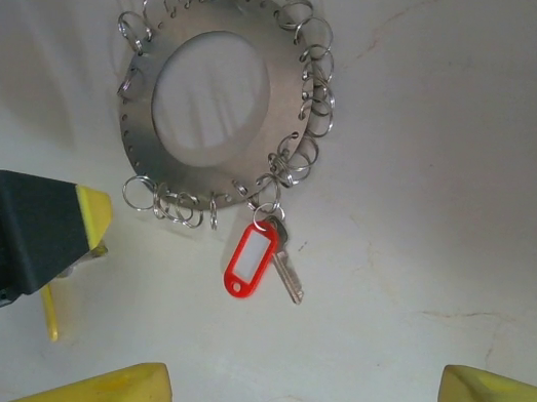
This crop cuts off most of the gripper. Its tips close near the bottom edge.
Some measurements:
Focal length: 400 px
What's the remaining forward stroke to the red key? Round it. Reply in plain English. 0.14 m from the fingertips.
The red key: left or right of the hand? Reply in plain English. Should be left.
